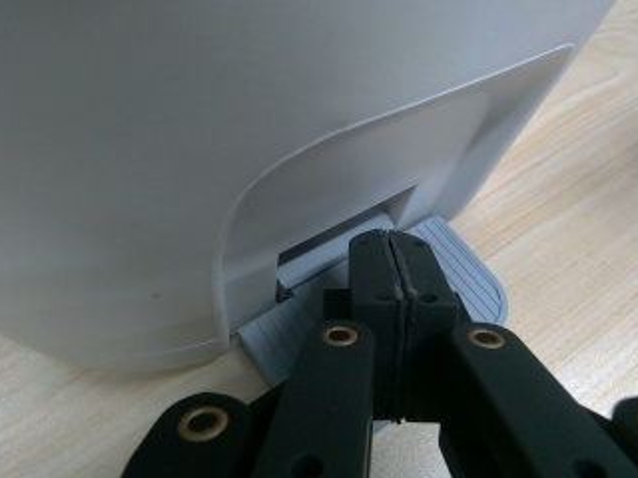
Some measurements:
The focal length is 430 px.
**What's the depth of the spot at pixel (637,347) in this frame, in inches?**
4.9 in

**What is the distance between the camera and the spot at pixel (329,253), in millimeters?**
105 mm

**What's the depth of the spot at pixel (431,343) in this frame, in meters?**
0.075 m

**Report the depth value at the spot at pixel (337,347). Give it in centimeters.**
6.6 cm

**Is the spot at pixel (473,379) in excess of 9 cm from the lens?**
No

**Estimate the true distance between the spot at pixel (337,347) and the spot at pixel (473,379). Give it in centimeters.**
2.0 cm

